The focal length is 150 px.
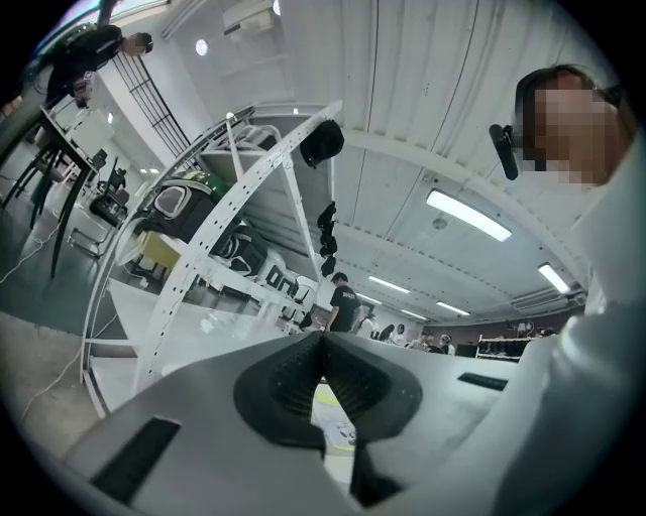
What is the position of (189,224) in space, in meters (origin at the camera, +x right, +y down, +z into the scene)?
(-0.442, -0.114, 0.408)

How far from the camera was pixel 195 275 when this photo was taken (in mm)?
312

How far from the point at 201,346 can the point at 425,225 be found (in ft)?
10.097

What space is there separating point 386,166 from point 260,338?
95.59 inches

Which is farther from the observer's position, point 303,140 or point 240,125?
point 240,125

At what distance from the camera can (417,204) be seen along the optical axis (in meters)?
2.014

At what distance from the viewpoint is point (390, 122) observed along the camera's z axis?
1.232 m

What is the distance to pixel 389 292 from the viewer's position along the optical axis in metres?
5.249

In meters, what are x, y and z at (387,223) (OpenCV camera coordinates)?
(1.232, -0.669, 2.721)

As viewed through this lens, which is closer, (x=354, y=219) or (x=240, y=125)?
(x=240, y=125)

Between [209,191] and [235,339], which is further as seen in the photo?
[235,339]

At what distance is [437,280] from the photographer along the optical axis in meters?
3.483

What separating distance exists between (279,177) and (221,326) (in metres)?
1.097

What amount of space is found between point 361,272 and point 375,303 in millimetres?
1392

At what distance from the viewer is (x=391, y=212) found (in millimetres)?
2424

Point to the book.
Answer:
(334, 418)

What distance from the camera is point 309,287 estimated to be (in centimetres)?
311.3

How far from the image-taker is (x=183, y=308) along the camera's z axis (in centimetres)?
79.4
